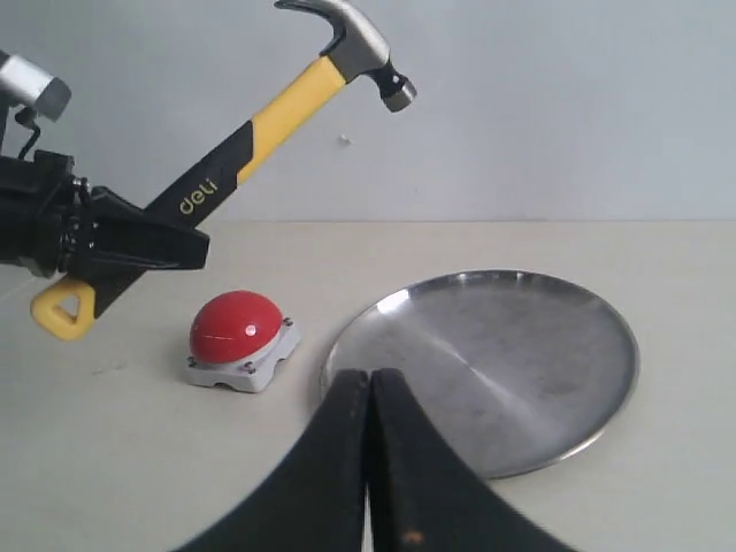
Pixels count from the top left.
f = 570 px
Depth-wise, the point at x=694, y=58 or the point at x=120, y=328: which comes first?
The point at x=694, y=58.
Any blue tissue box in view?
No.
Where in the image can you see the plate?
x=506, y=368
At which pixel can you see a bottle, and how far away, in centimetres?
I can't answer that: there isn't a bottle in the photo.
